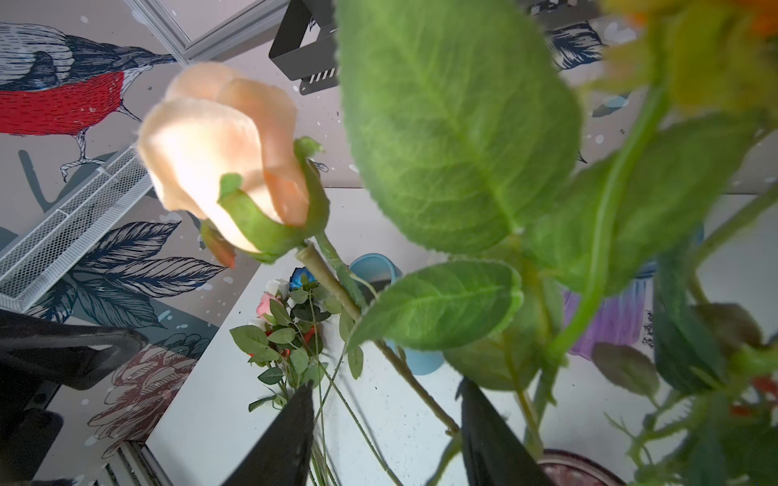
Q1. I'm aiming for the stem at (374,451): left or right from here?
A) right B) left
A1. B

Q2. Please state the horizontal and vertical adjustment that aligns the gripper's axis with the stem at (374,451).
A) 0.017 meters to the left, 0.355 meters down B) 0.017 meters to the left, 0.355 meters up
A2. A

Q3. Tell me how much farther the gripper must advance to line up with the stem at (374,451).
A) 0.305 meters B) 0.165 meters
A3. B

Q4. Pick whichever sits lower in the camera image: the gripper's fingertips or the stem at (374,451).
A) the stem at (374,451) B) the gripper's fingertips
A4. A

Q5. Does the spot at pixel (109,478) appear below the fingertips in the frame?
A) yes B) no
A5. A

